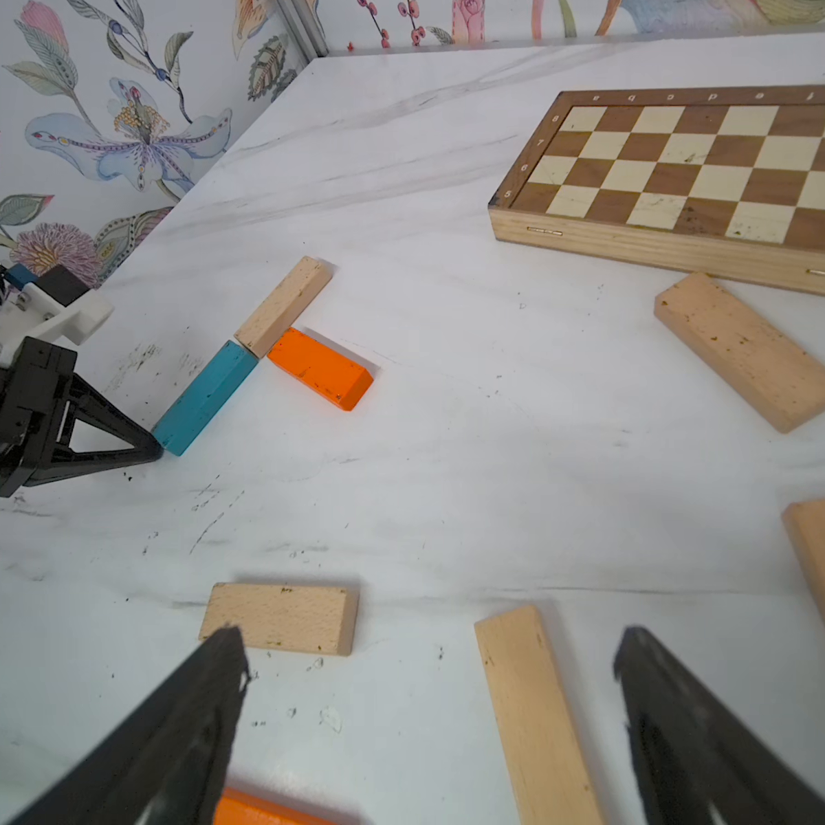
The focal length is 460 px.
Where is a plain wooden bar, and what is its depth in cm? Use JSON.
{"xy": [540, 743], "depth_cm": 18.0}
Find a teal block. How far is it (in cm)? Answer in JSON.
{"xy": [232, 362], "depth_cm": 36.2}
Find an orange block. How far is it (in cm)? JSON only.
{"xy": [338, 379], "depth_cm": 31.4}
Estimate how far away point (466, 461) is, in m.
0.266
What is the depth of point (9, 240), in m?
0.507
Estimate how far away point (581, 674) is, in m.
0.198
